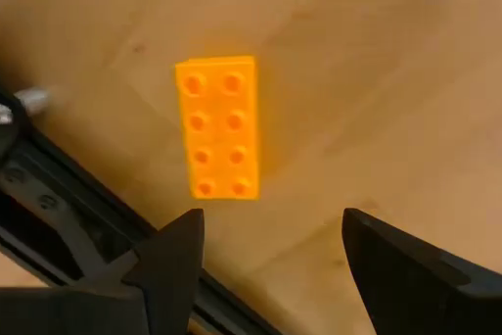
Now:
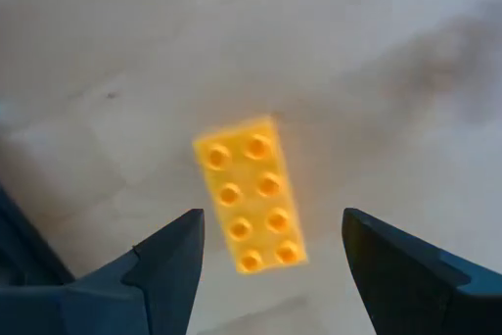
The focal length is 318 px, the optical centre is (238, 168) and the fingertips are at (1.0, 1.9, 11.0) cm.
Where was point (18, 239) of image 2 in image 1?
[98, 202]
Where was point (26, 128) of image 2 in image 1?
[79, 100]
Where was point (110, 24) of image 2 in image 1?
out of view
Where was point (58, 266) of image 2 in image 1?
[139, 219]
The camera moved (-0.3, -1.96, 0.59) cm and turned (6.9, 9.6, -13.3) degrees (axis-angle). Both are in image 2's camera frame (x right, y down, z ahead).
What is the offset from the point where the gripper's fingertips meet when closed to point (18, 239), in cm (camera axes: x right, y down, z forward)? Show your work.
Match in image 1: (98, 202)
Lens distortion: small
With the camera's turn undone = (98, 202) rotated by (-6.9, -9.6, 13.3) degrees = (17, 203)
Disparity in y = 203 - 239 = -36 px
Pixels from centre = 203 - 168 = 35 px
Depth = (focal length · move down - pixels from centre · move ahead) / disparity = (318 · (-1.96) - 35 · 0.59) / (-36) = (-623.28 - 20.65) / (-36) = -643.93 / (-36) = 17.9 cm
Right of the camera ≈ -12.6 cm
Down from the camera ≈ 4.0 cm
From the fingertips = (right, down, depth) - fingertips = (-12.6, 4.0, 17.9) - (1.0, 1.9, 11.0) = (-13.6, 2.1, 6.9) cm
Is that point where the fingertips would close? no
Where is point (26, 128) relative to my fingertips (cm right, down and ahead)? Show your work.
Match in image 1: (79, 100)
Lens distortion: small
With the camera's turn undone = (79, 100) rotated by (-6.9, -9.6, 13.3) degrees = (29, 91)
Disparity in y = 91 - 128 = -37 px
Pixels from centre = 91 - 168 = -77 px
Depth = (focal length · move down - pixels from centre · move ahead) / disparity = (318 · (-1.96) - (-77) · 0.59) / (-37) = (-623.28 - (-45.43)) / (-37) = -577.85 / (-37) = 15.6 cm
Right of the camera = (x - centre x) · depth / focal length = (26 - 238) · 15.6 / 318 = -10.4 cm
Down from the camera = (y - centre y) · depth / focal length = (128 - 168) · 15.6 / 318 = -2.0 cm
From the fingertips = (right, down, depth) - fingertips = (-10.4, -2.0, 15.6) - (1.0, 1.9, 11.0) = (-11.4, -3.9, 4.6) cm
Is that point where the fingertips would close? no
